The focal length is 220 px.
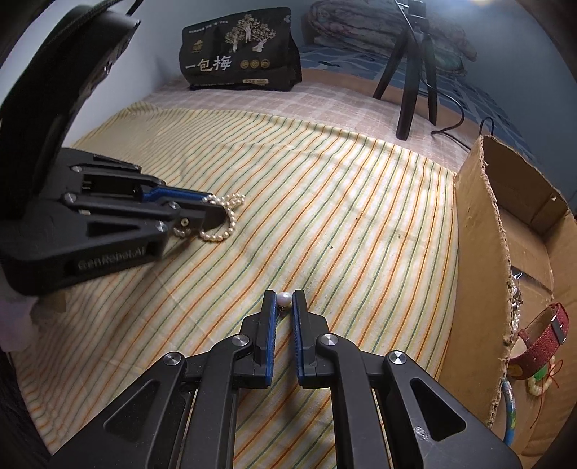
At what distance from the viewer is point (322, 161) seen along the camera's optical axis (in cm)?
18.7

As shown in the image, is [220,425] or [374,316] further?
[374,316]

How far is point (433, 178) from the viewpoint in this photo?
6.84 inches

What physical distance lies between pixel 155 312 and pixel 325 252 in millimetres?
117

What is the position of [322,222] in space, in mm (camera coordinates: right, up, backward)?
(27, 12, -152)

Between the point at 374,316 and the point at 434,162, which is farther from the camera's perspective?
the point at 434,162

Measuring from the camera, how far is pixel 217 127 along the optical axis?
23.4cm

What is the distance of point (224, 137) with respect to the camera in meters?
0.22

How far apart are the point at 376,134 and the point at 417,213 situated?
0.12m

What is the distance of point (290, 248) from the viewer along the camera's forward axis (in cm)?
14.1

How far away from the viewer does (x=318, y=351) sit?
0.250 feet

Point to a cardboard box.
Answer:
(480,260)

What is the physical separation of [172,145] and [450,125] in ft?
1.36

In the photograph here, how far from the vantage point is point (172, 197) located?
0.410 ft

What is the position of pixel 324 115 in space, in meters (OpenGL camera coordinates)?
(0.050, 0.153, -0.241)

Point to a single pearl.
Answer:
(284, 298)

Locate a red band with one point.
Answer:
[545, 343]

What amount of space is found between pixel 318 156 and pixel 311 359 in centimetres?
16.8

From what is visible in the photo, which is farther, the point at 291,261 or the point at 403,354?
the point at 291,261

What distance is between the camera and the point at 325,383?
0.07 meters
